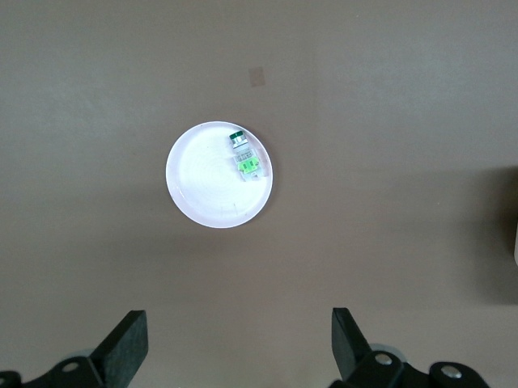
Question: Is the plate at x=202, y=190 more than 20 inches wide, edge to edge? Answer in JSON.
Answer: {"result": false}

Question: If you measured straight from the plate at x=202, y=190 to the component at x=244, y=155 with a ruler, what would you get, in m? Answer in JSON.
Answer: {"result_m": 0.102}

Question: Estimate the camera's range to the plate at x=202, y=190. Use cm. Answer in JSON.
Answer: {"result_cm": 55.8}

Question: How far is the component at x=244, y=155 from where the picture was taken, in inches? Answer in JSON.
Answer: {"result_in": 20.6}

